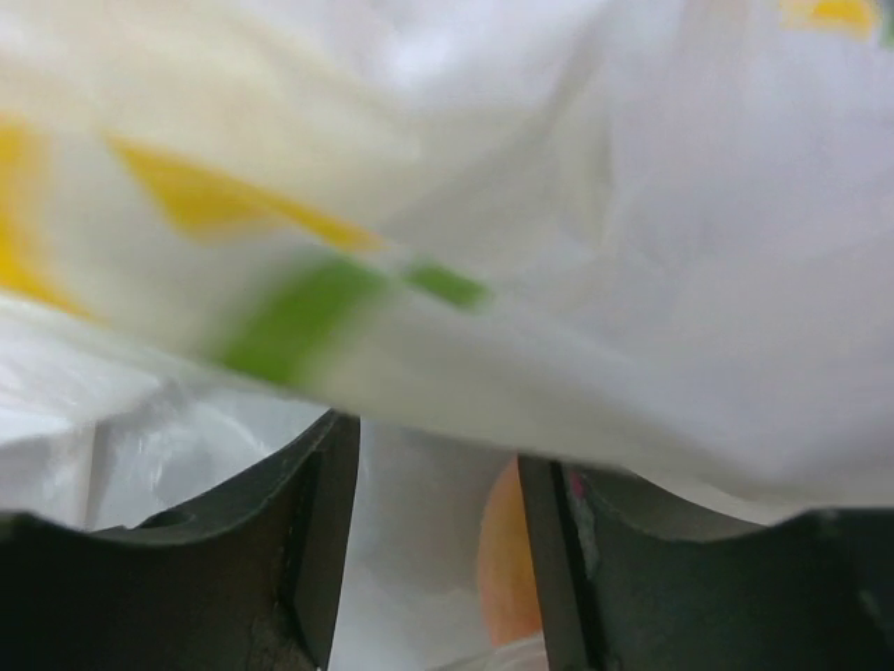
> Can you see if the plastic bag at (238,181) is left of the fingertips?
yes
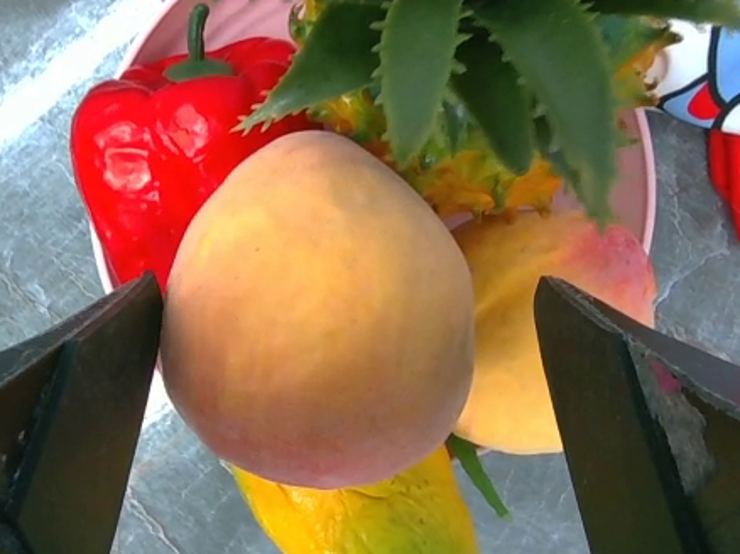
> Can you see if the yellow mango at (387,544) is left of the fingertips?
no
